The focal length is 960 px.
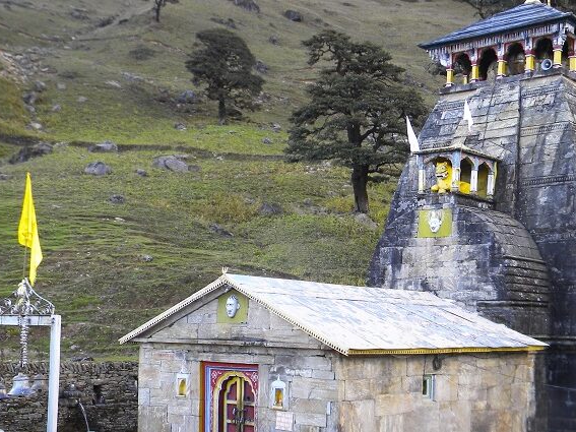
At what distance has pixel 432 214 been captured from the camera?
19.4 m

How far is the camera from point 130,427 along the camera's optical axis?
20788 mm

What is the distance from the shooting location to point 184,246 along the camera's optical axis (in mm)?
34855

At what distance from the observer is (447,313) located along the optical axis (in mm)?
17733

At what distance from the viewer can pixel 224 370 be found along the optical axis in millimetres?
15642

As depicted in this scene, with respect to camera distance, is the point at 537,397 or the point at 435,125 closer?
the point at 537,397

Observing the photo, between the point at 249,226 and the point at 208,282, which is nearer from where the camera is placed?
the point at 208,282

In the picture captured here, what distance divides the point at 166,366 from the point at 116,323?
1068 cm

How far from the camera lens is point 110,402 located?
20510 millimetres

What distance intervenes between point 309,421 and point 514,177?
8408 millimetres

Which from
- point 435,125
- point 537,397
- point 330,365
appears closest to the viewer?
point 330,365

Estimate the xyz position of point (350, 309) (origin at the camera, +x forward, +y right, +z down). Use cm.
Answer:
(1578, 103, 154)

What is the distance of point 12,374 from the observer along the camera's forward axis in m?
19.2

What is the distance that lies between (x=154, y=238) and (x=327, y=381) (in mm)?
22051

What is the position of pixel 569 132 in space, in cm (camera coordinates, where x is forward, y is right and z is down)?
(1959, 580, -172)

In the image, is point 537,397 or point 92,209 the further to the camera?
point 92,209

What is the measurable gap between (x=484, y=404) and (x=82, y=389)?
334 inches

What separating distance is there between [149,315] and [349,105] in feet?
55.9

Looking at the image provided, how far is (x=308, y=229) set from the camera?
38351 mm

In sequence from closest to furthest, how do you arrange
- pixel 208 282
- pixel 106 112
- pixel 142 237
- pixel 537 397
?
pixel 537 397
pixel 208 282
pixel 142 237
pixel 106 112

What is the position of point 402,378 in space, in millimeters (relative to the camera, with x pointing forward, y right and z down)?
(14921, 1787, 2531)

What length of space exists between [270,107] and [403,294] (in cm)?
5239

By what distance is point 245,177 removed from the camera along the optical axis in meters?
46.7
